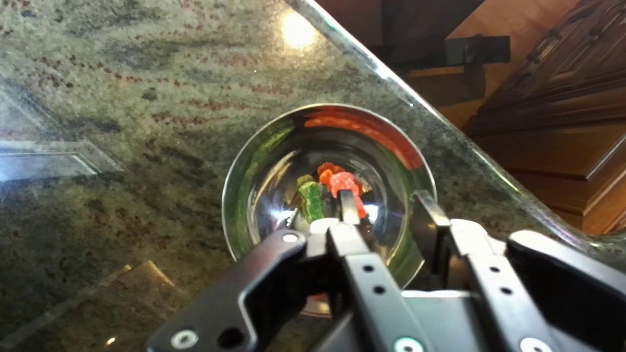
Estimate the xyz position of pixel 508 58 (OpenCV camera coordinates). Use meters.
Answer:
(0.582, -0.360, 1.084)

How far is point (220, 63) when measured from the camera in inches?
10.22

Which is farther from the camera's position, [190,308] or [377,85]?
[377,85]

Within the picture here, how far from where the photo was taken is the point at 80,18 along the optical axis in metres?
0.262

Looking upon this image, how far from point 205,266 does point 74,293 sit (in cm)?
10.7

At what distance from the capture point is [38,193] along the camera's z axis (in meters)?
0.274

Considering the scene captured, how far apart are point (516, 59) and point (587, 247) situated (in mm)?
994

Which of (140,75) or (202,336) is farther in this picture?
(140,75)

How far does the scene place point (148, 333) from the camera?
27.8cm

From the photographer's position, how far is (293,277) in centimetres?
11.5

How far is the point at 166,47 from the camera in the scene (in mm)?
261

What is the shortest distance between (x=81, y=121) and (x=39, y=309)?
15.2 cm

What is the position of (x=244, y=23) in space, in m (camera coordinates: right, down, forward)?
(-0.051, -0.110, 0.257)

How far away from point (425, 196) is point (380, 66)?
0.434 ft

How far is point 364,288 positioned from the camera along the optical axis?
3.50 inches

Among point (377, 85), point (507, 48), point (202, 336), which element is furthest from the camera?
point (507, 48)

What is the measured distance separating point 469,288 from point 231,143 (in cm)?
20.3

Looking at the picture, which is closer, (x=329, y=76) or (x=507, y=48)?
(x=329, y=76)

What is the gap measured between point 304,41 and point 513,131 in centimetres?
61.4

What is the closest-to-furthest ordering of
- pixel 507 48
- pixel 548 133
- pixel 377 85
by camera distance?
pixel 377 85 → pixel 548 133 → pixel 507 48

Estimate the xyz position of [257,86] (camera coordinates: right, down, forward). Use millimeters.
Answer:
(-42, -66, 259)

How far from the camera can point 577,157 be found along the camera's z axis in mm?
454

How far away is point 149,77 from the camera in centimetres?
26.3
